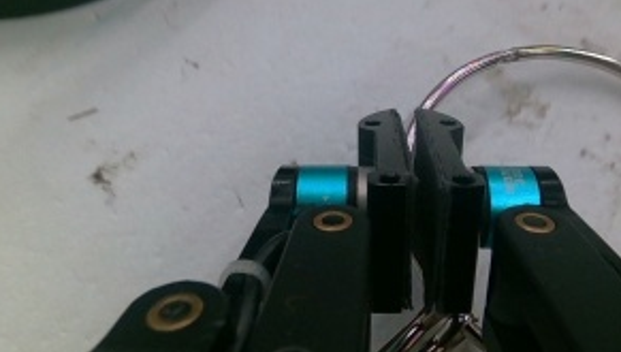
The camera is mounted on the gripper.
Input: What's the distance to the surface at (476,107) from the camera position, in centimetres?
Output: 12.7 centimetres
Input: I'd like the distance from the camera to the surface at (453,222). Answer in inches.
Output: 3.1 inches
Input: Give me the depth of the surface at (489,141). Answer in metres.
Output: 0.122 metres
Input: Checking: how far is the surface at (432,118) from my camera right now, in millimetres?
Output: 100 millimetres
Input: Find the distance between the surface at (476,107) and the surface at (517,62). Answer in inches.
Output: 0.8 inches
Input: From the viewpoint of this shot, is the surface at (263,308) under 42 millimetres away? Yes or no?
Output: No
